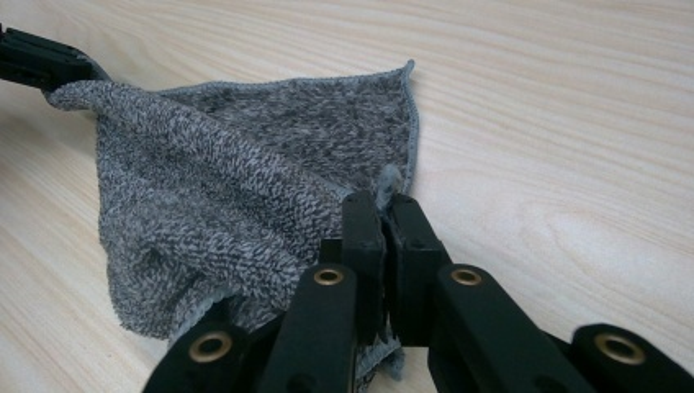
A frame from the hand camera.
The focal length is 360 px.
the surface at (464,144) depth (from camera)	19.3 centimeters
depth to the surface at (375,328)	7.9 centimeters
the surface at (236,167) observed depth	17.5 centimeters
the surface at (103,161) depth (from camera)	21.4 centimeters
